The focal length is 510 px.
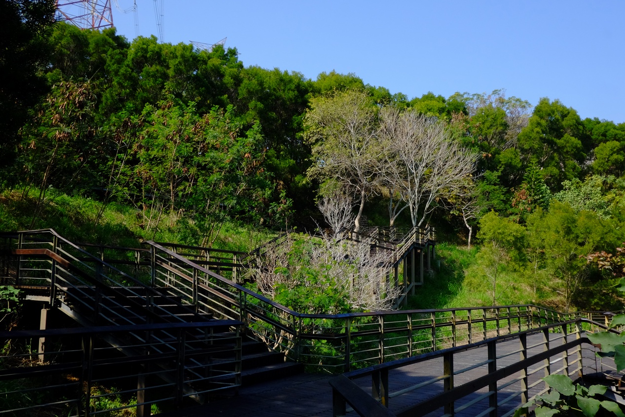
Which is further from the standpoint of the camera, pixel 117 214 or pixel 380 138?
pixel 380 138

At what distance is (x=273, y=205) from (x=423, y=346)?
6818mm

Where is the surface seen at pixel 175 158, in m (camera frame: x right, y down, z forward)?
(-4.03, -1.47, 15.20)

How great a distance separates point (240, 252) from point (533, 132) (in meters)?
34.8

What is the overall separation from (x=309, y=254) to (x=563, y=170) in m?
34.8

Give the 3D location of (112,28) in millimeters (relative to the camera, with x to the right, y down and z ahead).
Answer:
(-10857, -9765, 28062)

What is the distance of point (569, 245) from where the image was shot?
25296 millimetres

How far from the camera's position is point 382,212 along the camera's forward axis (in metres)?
35.1

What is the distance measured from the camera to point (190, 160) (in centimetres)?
1561

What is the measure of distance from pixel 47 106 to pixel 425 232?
23100mm

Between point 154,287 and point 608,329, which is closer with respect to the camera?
point 608,329

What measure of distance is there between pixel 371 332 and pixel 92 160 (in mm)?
8705

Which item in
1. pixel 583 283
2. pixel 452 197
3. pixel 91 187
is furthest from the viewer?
pixel 452 197

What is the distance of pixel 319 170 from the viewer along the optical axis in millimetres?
30291

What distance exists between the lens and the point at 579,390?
4323mm

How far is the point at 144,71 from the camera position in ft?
87.3

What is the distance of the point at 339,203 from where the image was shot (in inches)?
1077

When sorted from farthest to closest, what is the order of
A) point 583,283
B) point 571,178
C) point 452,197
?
point 571,178
point 452,197
point 583,283

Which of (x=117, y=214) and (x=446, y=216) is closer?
(x=117, y=214)

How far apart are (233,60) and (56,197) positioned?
20.2 metres

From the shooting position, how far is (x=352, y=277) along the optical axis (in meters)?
13.4

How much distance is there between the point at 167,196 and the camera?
51.3ft

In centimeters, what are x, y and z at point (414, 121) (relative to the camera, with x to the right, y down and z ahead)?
(583, -498, 2945)
